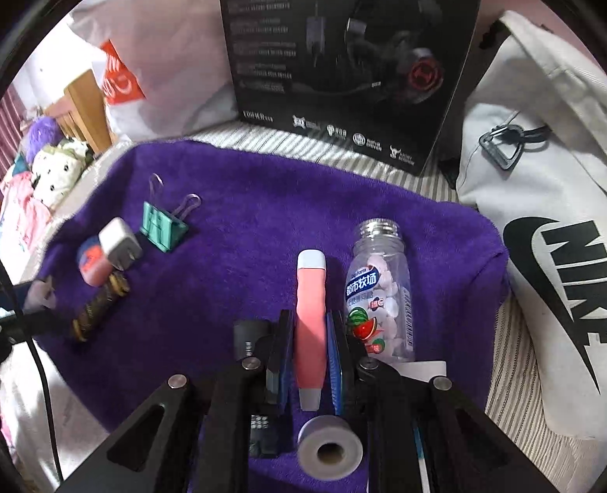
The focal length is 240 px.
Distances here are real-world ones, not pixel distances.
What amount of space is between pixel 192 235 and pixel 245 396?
0.134 metres

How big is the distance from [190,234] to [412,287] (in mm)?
161

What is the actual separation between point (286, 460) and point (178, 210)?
0.195m

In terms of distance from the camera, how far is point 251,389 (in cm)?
6.9

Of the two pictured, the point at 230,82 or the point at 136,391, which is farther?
the point at 230,82

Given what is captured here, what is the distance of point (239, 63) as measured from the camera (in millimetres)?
180

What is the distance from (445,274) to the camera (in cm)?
13.9

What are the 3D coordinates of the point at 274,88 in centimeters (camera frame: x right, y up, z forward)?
(-2.9, 15.2, 19.4)

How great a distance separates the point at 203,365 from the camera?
4.73 inches

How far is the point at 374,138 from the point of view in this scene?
0.194 m

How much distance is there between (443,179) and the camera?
0.204m

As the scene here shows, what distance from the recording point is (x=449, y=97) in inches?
4.98

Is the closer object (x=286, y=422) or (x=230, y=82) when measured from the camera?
(x=286, y=422)

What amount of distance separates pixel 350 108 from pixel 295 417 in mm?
229

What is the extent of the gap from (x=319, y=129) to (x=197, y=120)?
0.145m

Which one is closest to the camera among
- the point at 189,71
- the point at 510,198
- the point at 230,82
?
the point at 510,198

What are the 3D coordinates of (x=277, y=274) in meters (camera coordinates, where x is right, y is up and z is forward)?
(-0.016, -0.018, 0.149)

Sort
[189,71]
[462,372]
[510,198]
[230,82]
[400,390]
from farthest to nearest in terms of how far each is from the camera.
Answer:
[230,82] → [189,71] → [510,198] → [462,372] → [400,390]

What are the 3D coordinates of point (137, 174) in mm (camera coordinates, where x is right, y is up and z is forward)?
(-165, 73, 189)

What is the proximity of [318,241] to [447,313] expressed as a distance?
99 mm

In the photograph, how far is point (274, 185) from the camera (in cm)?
16.7

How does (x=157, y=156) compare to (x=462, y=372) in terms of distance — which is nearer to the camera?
(x=462, y=372)

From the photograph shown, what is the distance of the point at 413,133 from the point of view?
169mm
